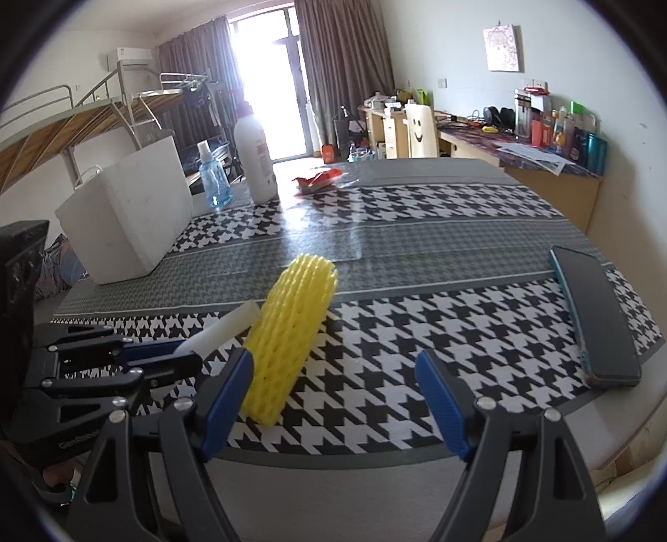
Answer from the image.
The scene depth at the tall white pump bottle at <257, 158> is 13.3 in.
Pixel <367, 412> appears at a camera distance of 5.1 in.
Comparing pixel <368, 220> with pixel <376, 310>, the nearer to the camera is pixel <376, 310>.
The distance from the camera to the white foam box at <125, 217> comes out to 9.0 in.
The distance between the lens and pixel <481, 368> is 5.3 in.
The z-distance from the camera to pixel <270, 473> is 4.2 in.
